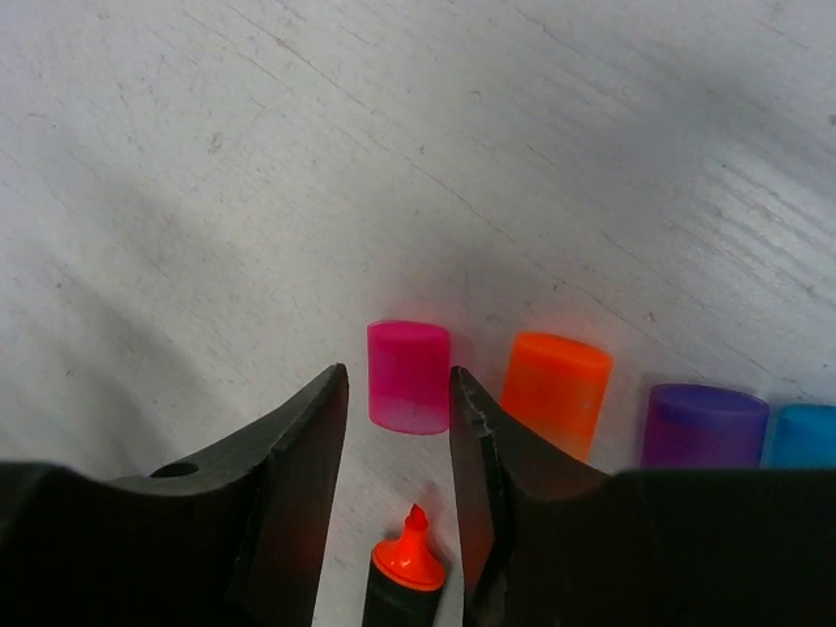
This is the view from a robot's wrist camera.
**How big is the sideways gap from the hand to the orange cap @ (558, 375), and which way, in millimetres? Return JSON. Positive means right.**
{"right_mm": 43}

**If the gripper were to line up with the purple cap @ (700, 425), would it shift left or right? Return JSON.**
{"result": "right"}

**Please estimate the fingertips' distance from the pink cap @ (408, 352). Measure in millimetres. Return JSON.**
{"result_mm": 8}

